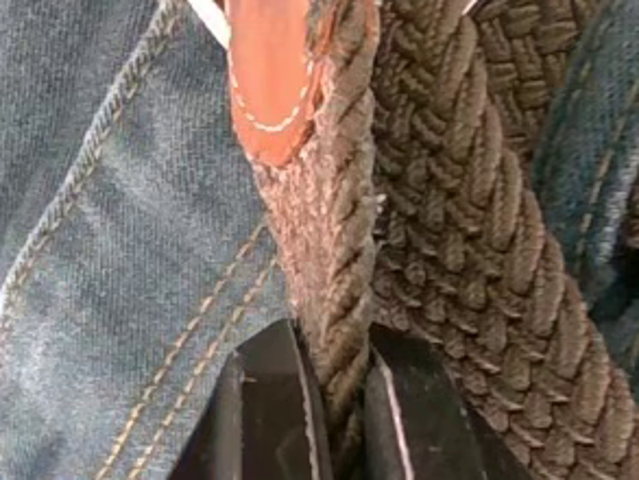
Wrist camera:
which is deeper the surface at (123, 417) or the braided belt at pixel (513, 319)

The surface at (123, 417)

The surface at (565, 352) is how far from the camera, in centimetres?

8.7 cm

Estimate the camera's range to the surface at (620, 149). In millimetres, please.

92 mm

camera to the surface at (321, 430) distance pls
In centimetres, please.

7.1 cm

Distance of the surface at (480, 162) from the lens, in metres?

0.088 m

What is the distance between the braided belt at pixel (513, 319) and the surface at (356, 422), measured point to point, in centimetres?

2.0 cm

